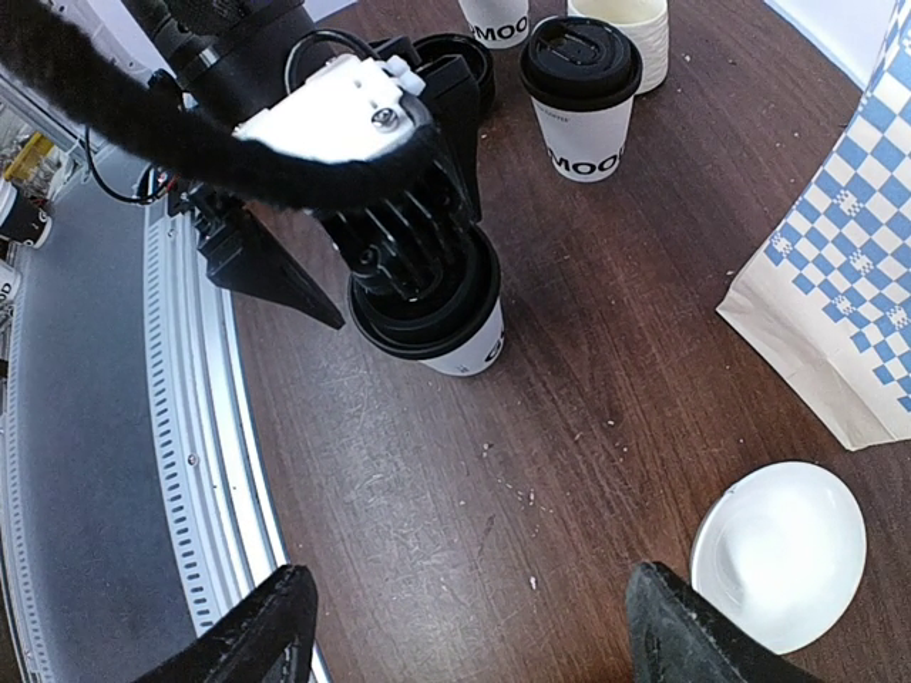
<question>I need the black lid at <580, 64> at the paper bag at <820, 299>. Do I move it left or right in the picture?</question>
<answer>right</answer>
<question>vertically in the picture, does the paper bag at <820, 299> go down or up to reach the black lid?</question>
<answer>up</answer>
